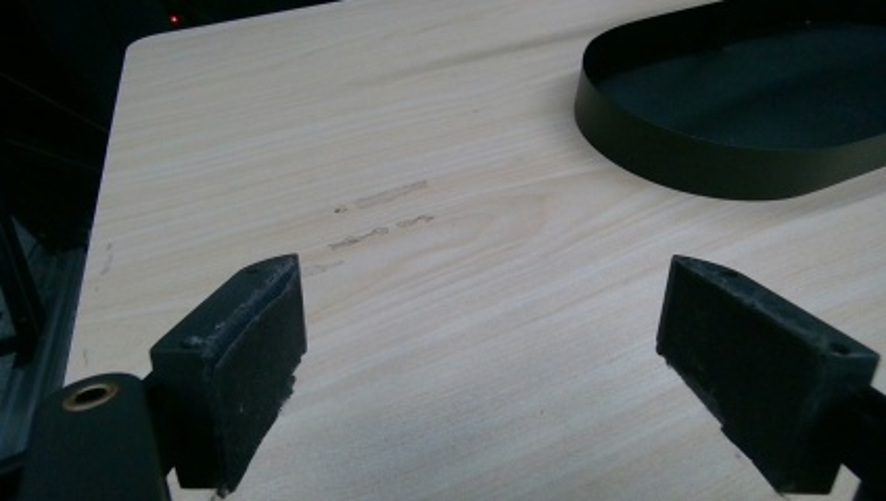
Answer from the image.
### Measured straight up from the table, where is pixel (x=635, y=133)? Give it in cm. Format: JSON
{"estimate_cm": 2.2}

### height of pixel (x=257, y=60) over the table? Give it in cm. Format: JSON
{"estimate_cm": 0.0}

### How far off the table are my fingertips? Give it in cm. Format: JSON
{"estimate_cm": 7.3}

